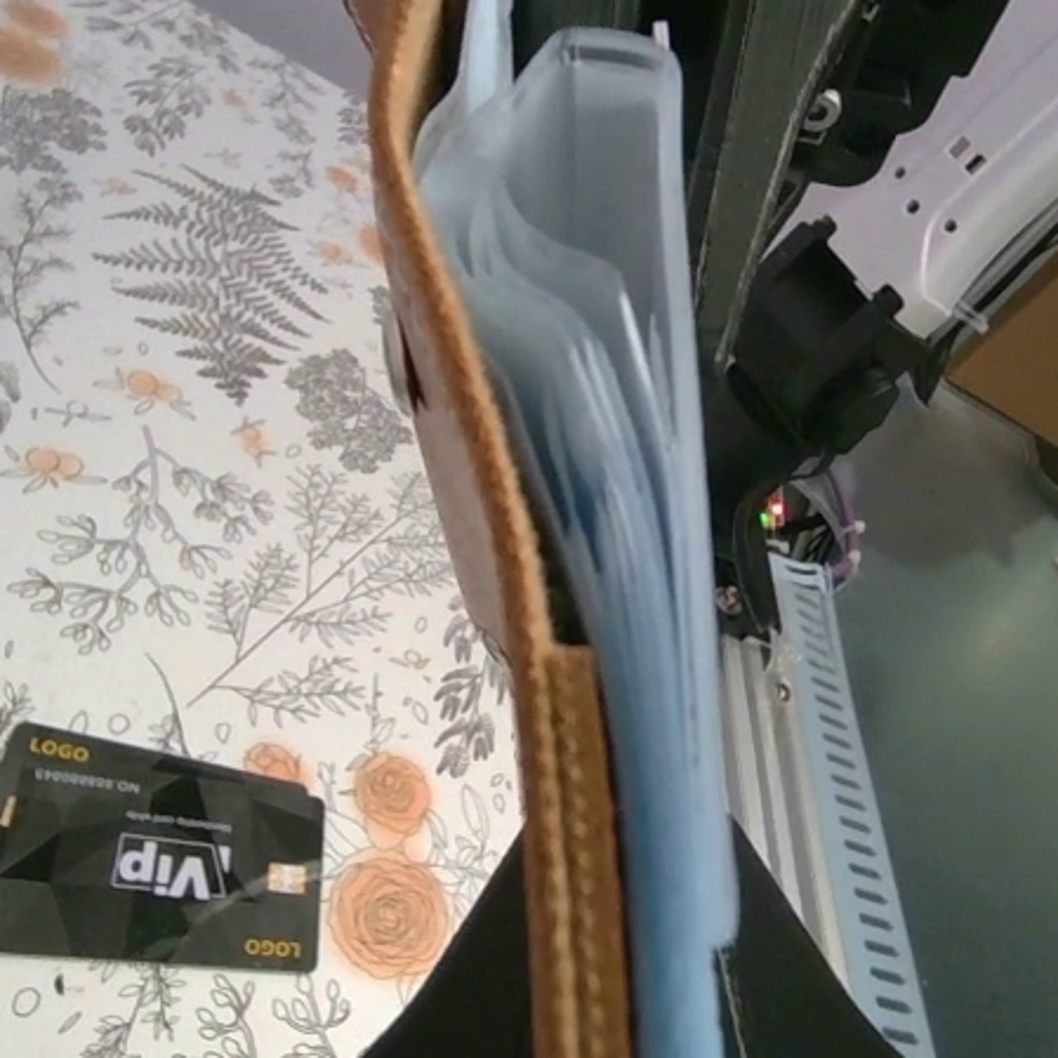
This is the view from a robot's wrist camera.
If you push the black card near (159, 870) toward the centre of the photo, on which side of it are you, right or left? Left.
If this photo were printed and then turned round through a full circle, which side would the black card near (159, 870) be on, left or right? Left.
